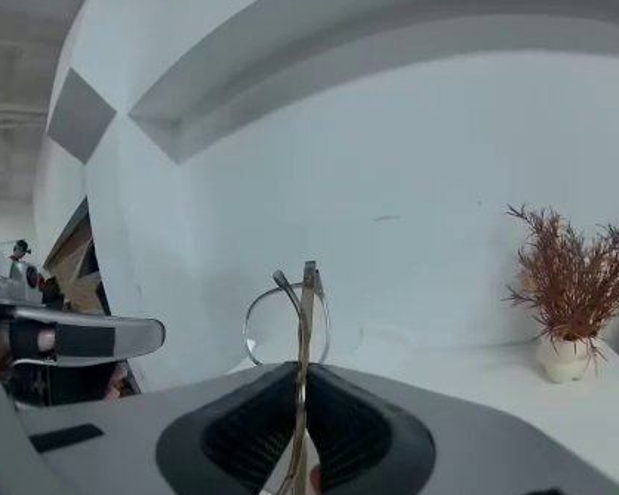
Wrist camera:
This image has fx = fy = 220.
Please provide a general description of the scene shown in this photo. A gripper with dark jaws holds a pair of thin-framed glasses in front of a plain white wall. A reddish plant in a white pot stands on a white surface to the right. Part of a cluttered background is visible on the left.
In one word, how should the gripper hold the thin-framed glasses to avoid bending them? Gently
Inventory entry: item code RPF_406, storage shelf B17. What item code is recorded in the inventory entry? The recorded item code is RPF_406.
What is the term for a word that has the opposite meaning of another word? An antonym
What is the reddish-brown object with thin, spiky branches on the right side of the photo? It is a decorative plant standing in a small white pot.
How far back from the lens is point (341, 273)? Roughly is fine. Maybe 46 cm.
